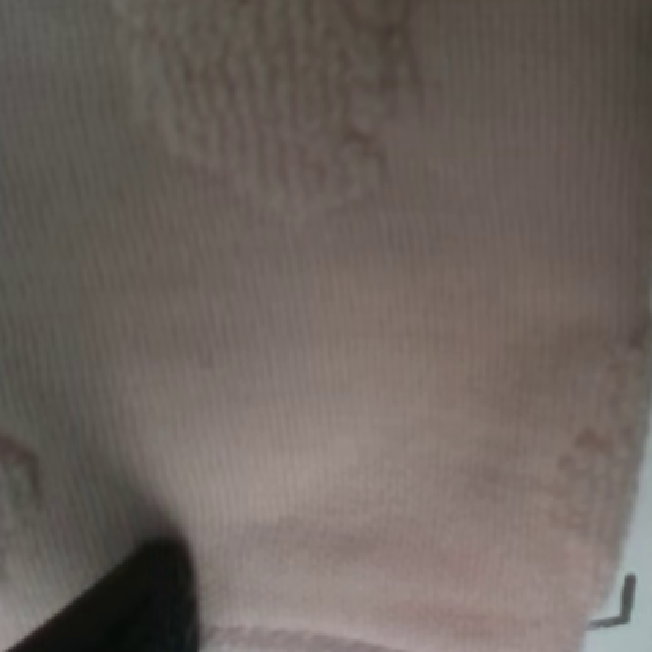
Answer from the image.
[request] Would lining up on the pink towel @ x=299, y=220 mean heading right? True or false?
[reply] false
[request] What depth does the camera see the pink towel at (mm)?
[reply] around 101 mm
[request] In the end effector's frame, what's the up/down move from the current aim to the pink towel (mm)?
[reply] up by 48 mm
